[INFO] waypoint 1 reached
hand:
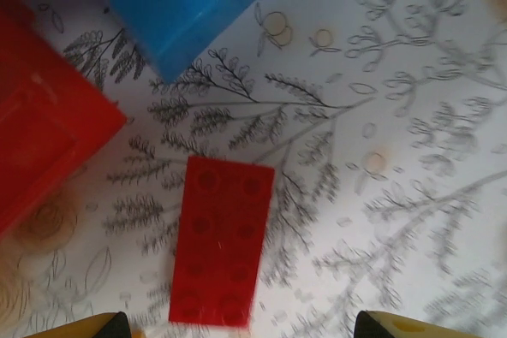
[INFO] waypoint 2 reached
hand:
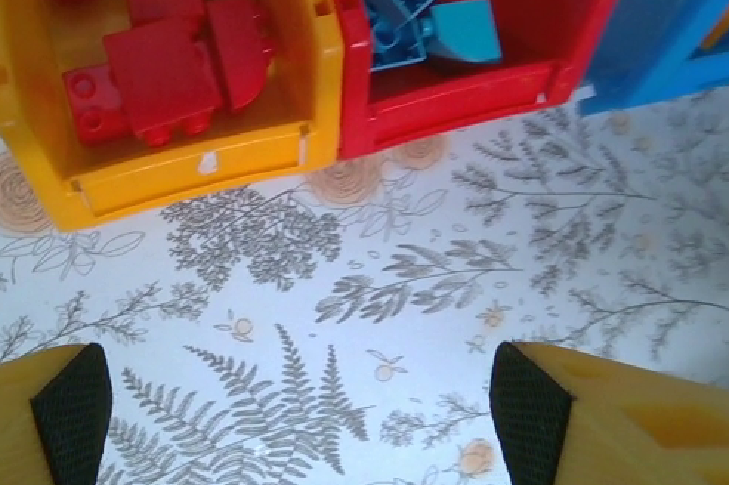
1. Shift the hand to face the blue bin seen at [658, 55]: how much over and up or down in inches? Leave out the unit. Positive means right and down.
[5.8, -0.3]
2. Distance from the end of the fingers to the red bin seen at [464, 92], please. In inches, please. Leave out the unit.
7.4
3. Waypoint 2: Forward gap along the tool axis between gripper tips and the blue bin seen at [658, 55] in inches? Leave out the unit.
6.3
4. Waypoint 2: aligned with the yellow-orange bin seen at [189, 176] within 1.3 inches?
no
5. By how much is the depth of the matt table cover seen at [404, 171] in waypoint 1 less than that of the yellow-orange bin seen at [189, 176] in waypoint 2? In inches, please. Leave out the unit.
3.6
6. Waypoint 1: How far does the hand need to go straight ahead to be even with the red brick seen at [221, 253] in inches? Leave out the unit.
1.3
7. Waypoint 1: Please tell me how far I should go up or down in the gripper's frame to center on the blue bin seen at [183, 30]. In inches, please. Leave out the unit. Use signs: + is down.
-3.0
